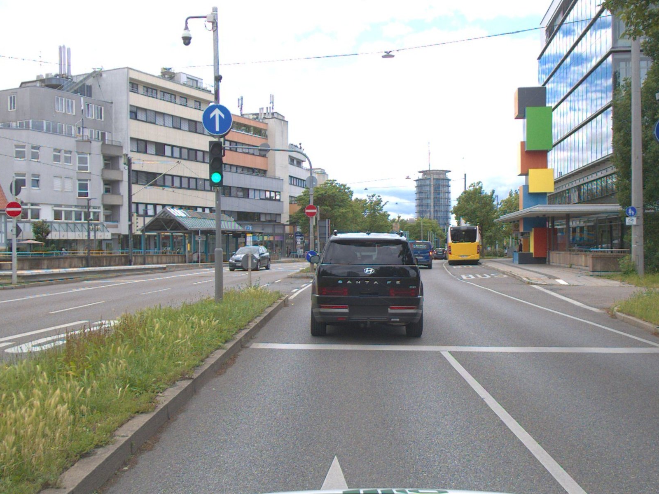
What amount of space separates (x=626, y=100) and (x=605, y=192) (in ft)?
54.4

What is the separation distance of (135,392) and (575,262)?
36.0m

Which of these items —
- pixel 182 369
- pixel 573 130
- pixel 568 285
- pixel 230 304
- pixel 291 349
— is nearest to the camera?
pixel 182 369

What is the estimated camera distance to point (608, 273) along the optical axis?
28.5m

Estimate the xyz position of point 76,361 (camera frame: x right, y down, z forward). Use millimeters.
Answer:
(-2345, 1013, 6307)

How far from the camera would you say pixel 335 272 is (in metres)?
9.94

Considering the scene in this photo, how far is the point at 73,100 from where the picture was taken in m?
78.5

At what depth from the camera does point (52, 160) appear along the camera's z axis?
245 feet

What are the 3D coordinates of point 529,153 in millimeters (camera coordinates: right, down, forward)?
(14420, -6400, 47297)

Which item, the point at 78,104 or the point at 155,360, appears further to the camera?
the point at 78,104

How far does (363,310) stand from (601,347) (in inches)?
146

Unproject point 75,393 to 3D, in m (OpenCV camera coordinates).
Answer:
(-1.88, 1.04, 5.04)

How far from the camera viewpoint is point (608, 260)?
94.0ft

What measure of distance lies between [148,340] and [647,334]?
27.9 feet

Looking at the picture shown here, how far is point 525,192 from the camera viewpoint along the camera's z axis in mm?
47429

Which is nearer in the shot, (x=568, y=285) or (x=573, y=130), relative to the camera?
(x=568, y=285)

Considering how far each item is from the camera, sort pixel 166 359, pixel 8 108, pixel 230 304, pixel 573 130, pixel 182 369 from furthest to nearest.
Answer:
pixel 8 108
pixel 573 130
pixel 230 304
pixel 166 359
pixel 182 369

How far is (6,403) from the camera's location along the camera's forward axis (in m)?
4.59

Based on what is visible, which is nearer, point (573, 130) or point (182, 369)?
point (182, 369)

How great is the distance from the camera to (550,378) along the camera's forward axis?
7.70 m

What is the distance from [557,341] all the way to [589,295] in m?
11.2

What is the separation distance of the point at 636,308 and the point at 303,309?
24.4 ft

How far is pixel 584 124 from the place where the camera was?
49576 millimetres
